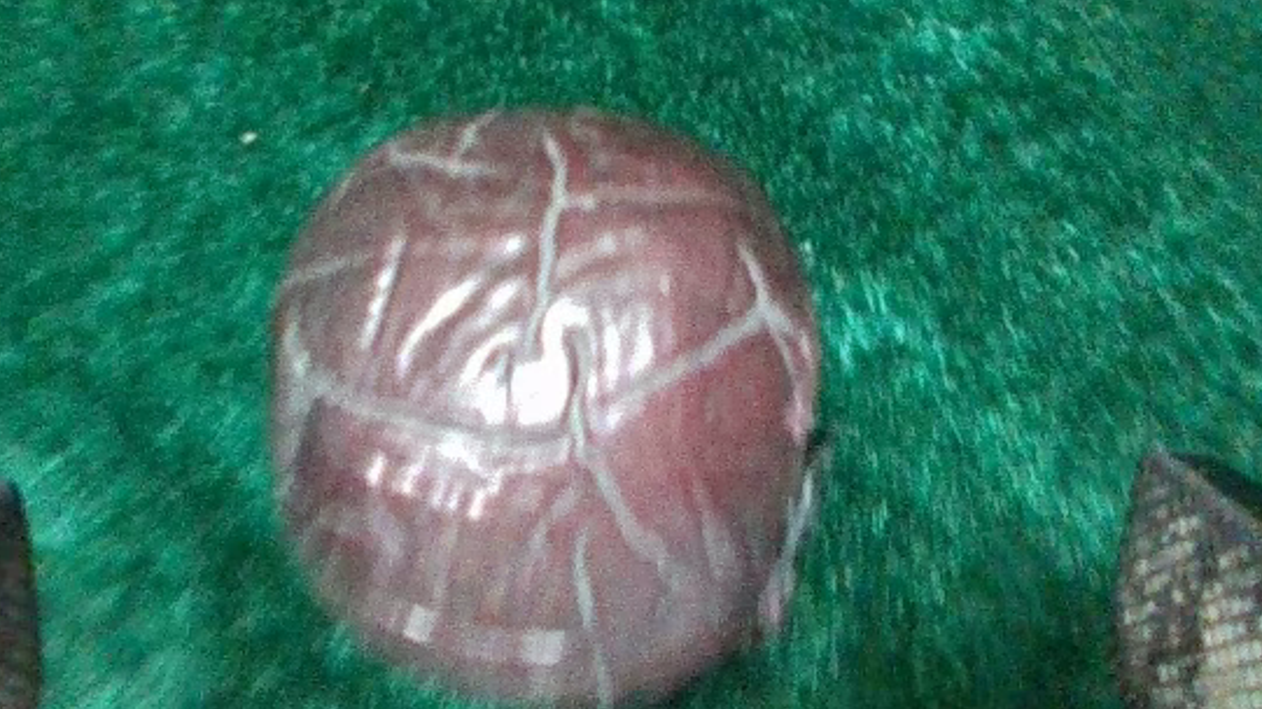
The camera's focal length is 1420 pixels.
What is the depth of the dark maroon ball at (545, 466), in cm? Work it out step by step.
Real size: about 5.3 cm
Edges: (545, 110), (545, 703)
Size in pixels = 703 - 110 = 593 px
Depth = focal length * real size / size in pixels = 1420 * 5.3 / 593 = 12.7 cm
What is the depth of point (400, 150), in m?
0.133
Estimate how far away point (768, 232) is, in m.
0.128
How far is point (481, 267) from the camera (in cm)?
11.9
